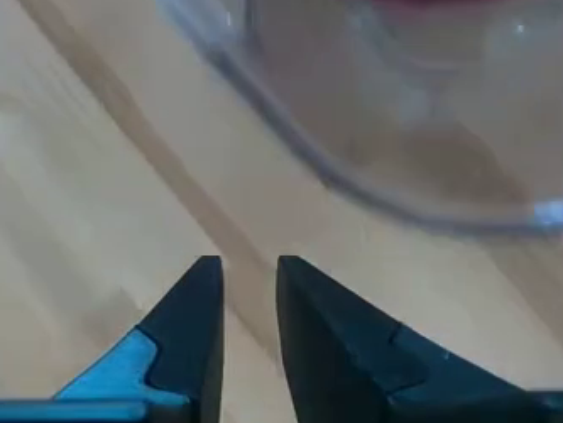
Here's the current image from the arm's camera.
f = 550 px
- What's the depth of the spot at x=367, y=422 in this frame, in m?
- 0.068 m
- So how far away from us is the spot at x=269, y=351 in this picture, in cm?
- 20.3 cm
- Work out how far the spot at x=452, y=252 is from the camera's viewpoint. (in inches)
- 7.1 in
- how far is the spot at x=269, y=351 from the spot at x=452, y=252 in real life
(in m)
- 0.072 m
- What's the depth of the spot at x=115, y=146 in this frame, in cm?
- 19.8 cm
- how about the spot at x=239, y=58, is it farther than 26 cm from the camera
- nope
